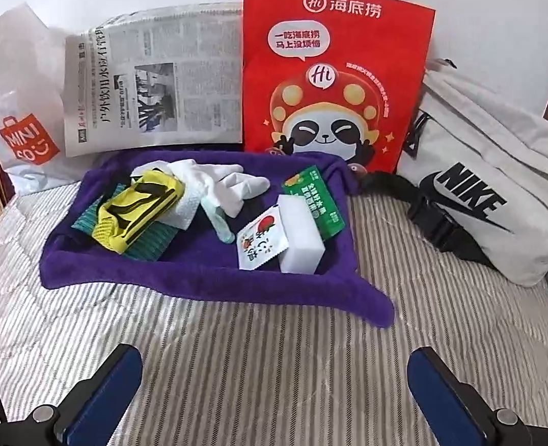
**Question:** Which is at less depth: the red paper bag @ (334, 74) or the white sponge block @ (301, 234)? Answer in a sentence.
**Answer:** The white sponge block is in front.

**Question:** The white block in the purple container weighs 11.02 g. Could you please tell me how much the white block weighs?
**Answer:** The white block weighs 11.02 g.

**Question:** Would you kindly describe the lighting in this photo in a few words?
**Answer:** Bright and fairly even

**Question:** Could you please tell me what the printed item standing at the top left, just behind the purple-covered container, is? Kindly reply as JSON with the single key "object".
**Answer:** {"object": "newspaper"}

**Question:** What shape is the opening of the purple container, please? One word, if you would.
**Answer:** Rectangular

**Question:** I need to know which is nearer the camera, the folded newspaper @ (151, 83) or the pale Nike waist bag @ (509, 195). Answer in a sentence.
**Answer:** The pale Nike waist bag is in front.

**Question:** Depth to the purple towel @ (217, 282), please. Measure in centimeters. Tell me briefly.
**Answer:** Roughly 29.2 cm.

